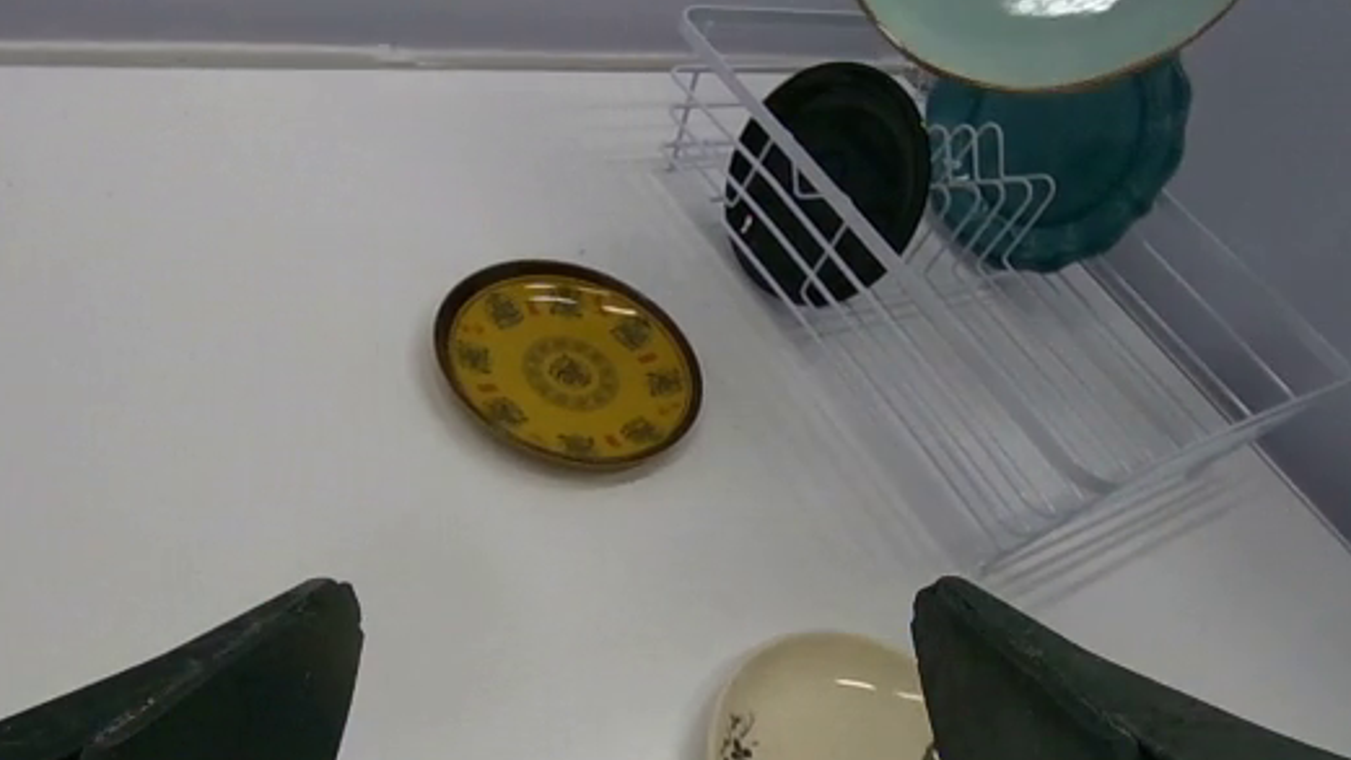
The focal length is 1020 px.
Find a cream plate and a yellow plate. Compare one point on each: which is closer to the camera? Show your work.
Cream plate: at (820, 737), depth ≈ 47.7 cm
Yellow plate: at (561, 361), depth ≈ 56.7 cm
Compare the depths: 47.7 < 56.7
Closer: cream plate
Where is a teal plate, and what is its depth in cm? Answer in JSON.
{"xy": [1111, 141], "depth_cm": 70.4}
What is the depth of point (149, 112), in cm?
58.2
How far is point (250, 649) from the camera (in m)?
0.114
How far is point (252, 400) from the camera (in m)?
0.484
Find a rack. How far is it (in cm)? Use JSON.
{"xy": [1041, 400], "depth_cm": 71.1}
